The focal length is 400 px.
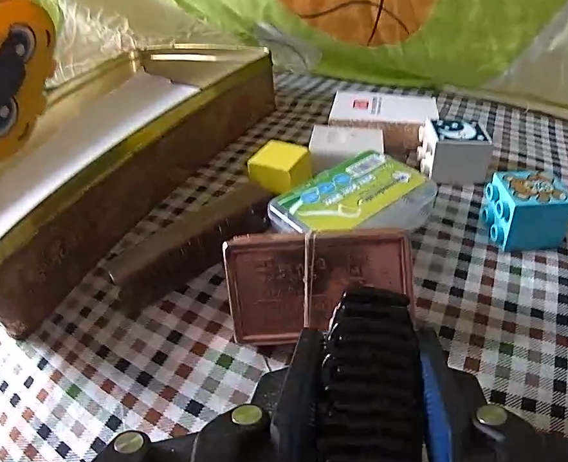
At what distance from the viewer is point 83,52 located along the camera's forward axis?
446mm

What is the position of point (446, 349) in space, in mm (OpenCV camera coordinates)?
(66, 50, 149)

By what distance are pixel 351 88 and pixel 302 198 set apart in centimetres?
21.0

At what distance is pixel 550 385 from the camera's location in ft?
0.411

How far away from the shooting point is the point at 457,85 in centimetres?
31.2

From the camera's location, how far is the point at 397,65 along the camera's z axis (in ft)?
1.045

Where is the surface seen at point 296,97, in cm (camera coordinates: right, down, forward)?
(0.9, -12.1, 34.7)

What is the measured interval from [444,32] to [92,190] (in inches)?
10.97

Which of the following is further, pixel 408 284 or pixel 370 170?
pixel 370 170

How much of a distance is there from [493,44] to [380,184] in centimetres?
18.4

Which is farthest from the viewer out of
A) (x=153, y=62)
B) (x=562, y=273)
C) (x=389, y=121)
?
(x=153, y=62)

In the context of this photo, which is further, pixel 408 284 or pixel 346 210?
pixel 346 210

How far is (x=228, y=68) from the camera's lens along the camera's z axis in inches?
13.67

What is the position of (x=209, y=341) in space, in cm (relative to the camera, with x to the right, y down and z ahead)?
(-3.4, 4.7, 16.6)

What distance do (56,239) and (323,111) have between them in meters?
0.228

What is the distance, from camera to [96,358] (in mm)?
163

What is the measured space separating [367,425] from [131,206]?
19.1 centimetres

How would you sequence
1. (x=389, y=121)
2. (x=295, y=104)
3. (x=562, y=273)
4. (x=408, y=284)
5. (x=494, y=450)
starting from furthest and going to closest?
(x=295, y=104) → (x=389, y=121) → (x=562, y=273) → (x=408, y=284) → (x=494, y=450)

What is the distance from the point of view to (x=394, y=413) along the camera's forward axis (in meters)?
0.085

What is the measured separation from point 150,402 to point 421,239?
0.153m

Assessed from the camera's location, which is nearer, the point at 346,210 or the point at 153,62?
the point at 346,210

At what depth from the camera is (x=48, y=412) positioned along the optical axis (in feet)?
0.466

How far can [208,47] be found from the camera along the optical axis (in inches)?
13.91
